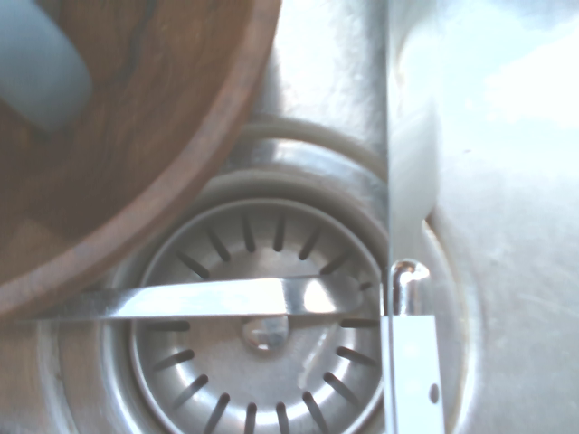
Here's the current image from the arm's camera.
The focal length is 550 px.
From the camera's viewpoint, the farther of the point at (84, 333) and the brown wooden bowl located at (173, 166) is the point at (84, 333).
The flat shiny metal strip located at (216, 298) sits 159 millimeters from the camera.
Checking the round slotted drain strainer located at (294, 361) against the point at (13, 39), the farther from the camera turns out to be the round slotted drain strainer located at (294, 361).
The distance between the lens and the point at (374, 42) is 175 millimeters.
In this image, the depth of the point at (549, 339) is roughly 162 millimeters.
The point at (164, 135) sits 142 millimeters from the camera.
